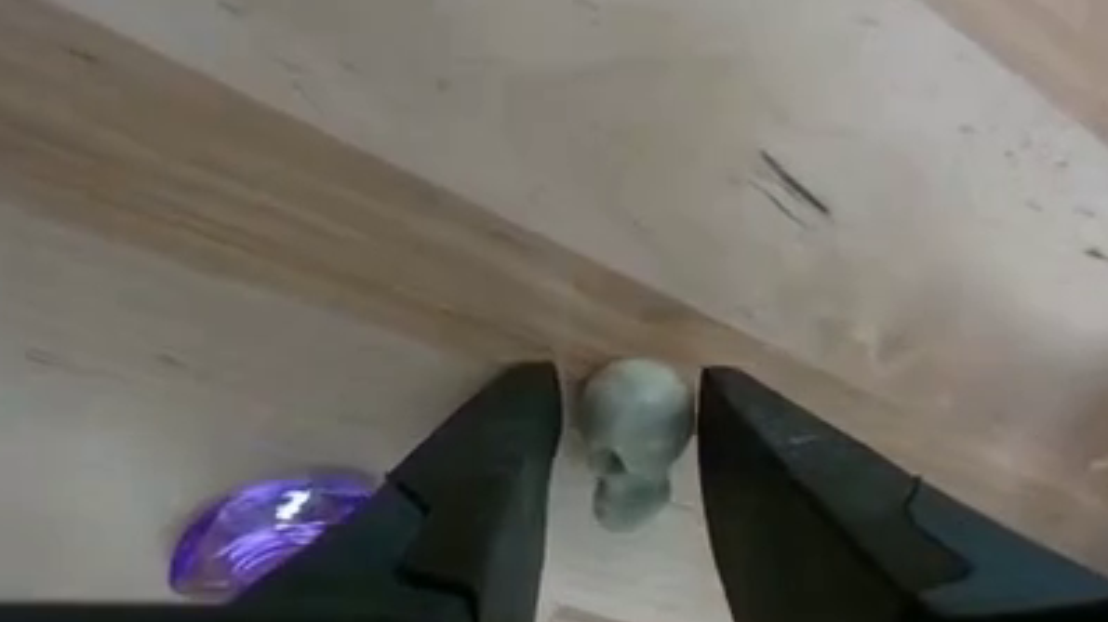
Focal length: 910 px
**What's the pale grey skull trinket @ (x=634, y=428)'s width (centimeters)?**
~1.2 cm

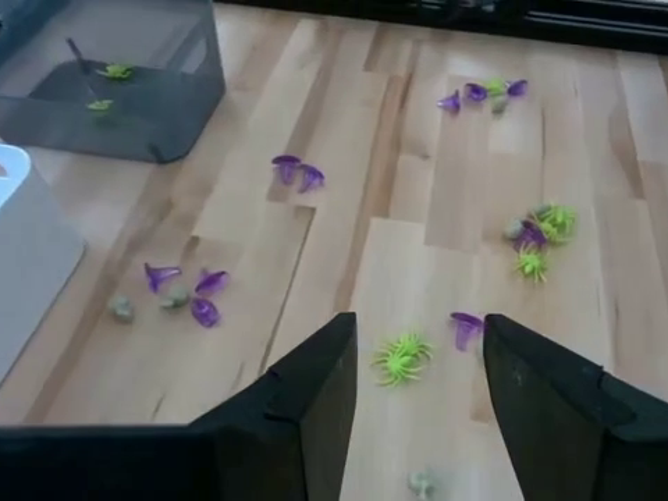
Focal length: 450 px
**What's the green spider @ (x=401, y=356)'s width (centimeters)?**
~3.8 cm

